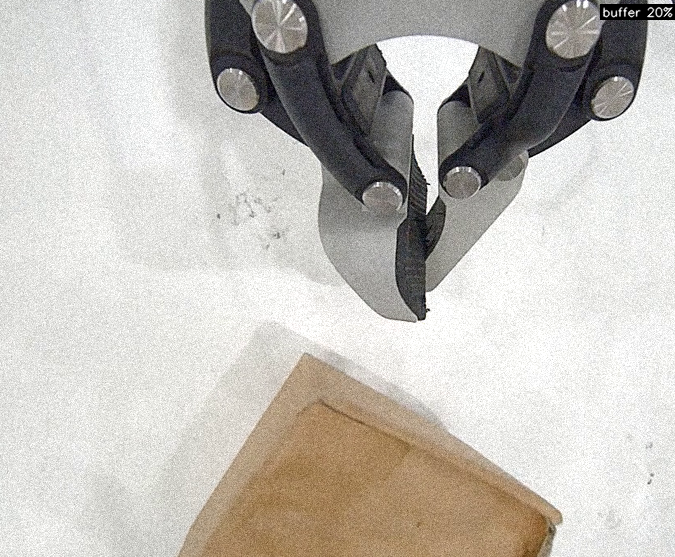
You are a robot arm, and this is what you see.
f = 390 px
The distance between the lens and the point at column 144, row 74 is sixteen centimetres.
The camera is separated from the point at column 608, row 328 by nineteen centimetres.
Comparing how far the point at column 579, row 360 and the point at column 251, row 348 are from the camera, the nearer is the point at column 251, row 348.
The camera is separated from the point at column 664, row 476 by twenty centimetres.
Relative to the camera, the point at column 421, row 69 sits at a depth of seventeen centimetres.
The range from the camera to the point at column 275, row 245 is sixteen centimetres.
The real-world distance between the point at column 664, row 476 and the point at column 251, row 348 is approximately twenty-five centimetres.
